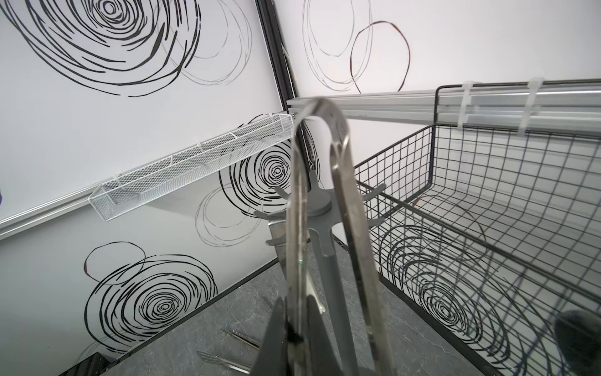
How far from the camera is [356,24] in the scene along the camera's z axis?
1.137 ft

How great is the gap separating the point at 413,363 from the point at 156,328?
68.6 cm

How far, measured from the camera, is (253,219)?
26.84 inches

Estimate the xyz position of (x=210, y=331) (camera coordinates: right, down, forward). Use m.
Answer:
(-0.214, 0.348, 0.541)

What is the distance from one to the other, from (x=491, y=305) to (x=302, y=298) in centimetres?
43.3

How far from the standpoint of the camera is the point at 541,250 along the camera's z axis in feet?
0.836

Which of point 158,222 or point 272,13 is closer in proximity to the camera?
point 272,13

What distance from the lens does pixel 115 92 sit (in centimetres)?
43.9

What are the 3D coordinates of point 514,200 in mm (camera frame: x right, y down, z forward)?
(273, 15, 260)

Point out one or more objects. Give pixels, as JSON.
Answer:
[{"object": "dark grey kitchen utensil rack", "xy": [320, 203]}]

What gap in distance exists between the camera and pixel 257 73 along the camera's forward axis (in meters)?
0.559

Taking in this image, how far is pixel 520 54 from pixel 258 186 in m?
0.576

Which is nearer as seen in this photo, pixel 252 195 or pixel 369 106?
pixel 369 106

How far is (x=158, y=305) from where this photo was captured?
24.27 inches

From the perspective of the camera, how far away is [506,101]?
19.5 cm

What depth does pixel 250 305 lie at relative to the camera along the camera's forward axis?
22.65 inches

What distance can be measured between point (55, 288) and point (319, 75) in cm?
77.3

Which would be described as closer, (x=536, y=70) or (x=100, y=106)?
(x=536, y=70)
